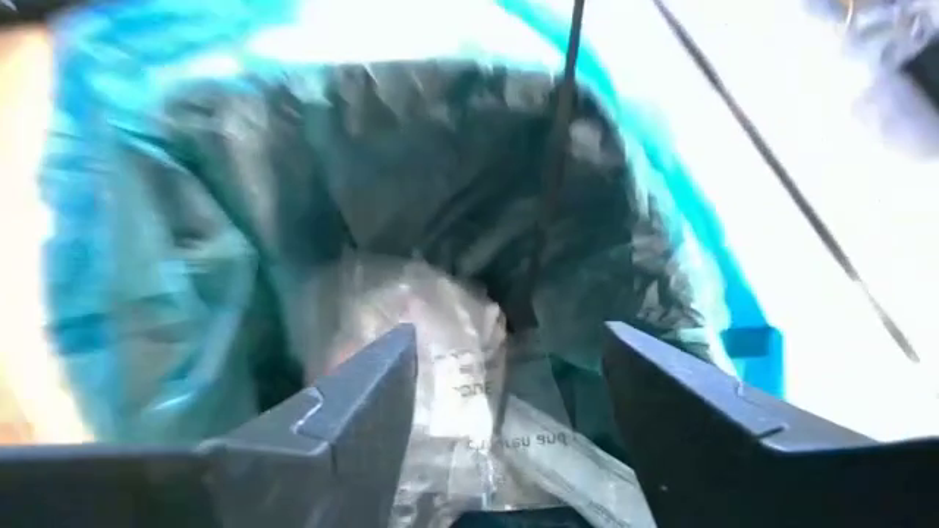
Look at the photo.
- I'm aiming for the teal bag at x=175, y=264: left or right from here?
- Left.
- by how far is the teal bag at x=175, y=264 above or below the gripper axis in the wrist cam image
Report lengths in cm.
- Up: 0.9 centimetres.
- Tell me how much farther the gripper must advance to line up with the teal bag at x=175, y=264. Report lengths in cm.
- 2.9 centimetres.
